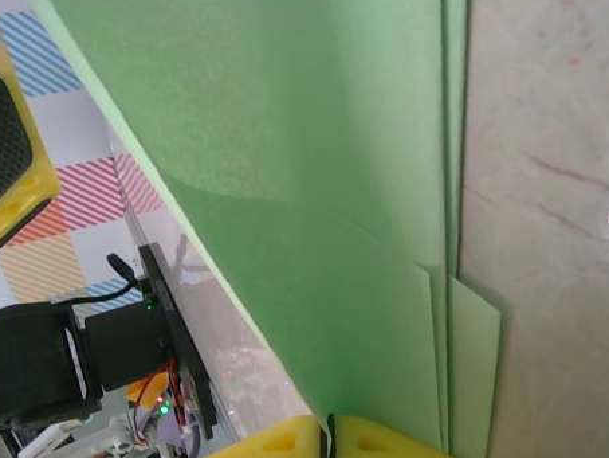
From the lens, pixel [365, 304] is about 2.9 in away.
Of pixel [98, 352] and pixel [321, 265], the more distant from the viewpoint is pixel [98, 352].
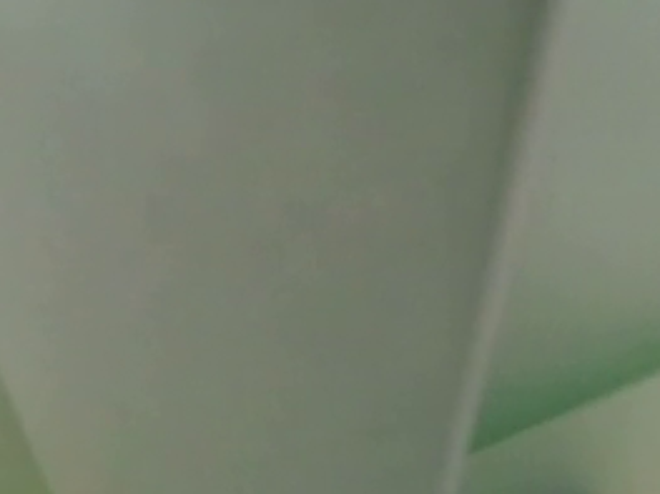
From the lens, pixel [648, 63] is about 3.2 in away.
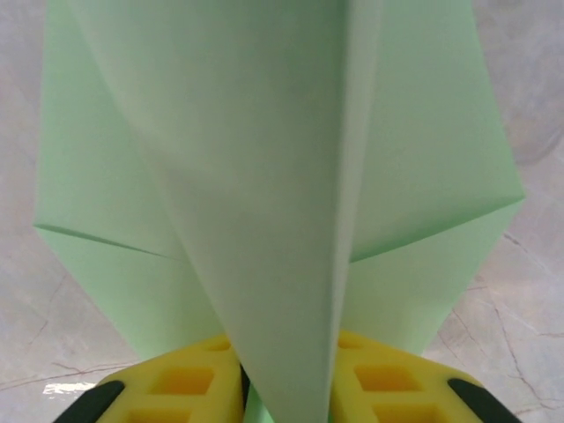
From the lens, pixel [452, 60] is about 2.7 in away.
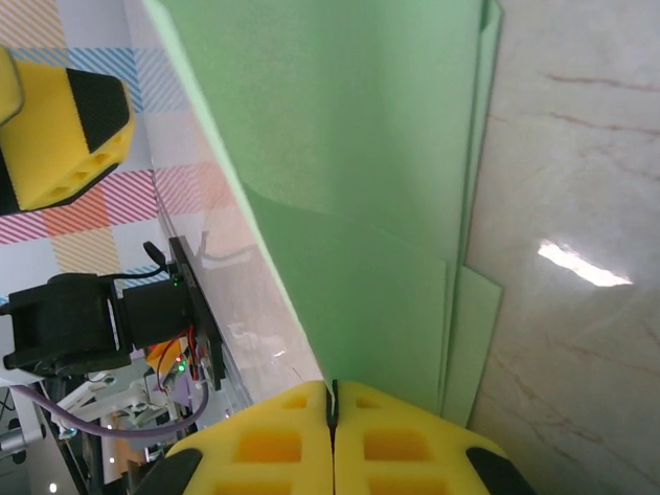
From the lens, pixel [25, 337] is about 13.1 in away.
